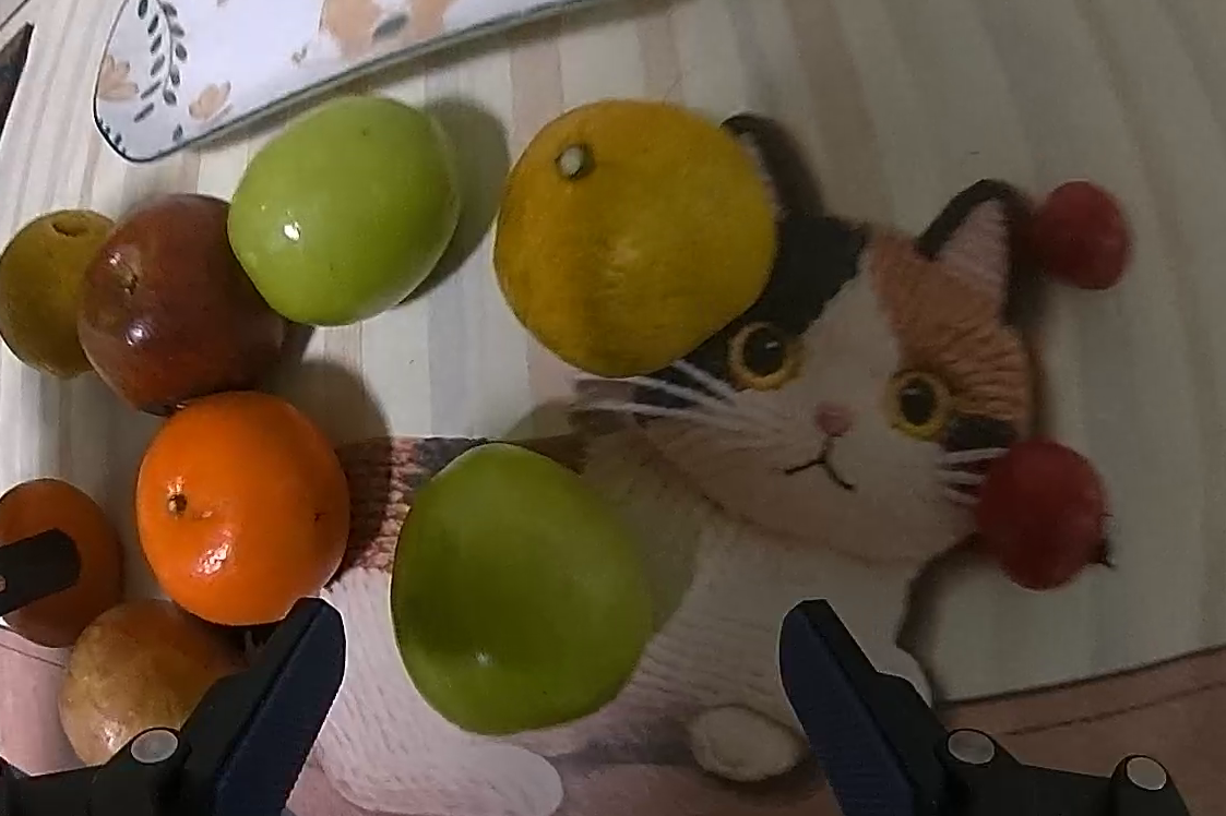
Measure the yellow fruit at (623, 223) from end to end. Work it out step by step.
Physical span ≈ 5.0 cm
Endpoints: (549, 123), (708, 336)
Span in the image = √((708 − 549)² + (336 − 123)²) = 266 px
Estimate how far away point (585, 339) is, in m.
0.124
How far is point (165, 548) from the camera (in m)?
0.149
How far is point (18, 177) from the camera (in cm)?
27.9
